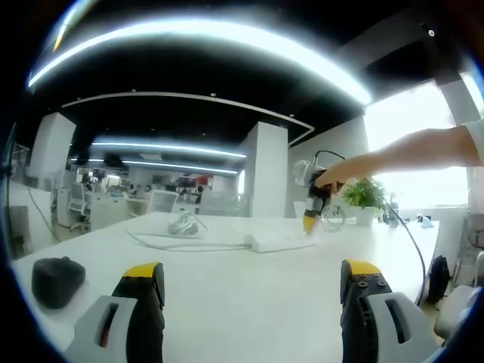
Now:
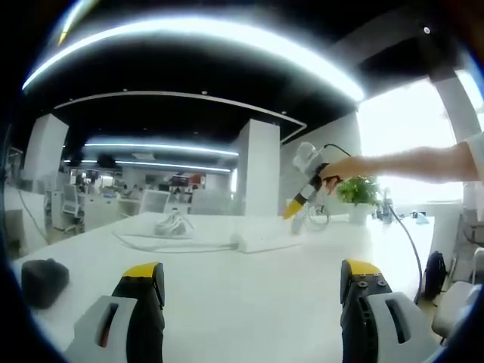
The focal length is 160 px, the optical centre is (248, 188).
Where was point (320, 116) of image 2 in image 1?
[327, 119]
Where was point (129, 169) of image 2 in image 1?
[136, 168]
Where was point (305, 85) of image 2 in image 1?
[312, 88]
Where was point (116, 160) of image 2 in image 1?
[123, 160]
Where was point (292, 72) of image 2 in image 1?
[300, 75]
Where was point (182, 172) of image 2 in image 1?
[189, 173]
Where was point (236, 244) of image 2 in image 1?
[249, 244]
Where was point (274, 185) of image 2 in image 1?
[281, 188]
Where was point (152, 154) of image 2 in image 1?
[159, 155]
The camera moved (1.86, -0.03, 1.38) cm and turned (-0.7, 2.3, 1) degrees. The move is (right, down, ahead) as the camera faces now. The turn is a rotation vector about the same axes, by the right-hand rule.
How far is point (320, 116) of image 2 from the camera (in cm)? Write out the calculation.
In image 1: (327, 119)
Lens distortion: too large to triangulate
Depth by eye: about 252.4 cm
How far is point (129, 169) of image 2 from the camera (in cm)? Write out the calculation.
In image 1: (136, 168)
Lens distortion: too large to triangulate
Depth by eye: about 385.4 cm
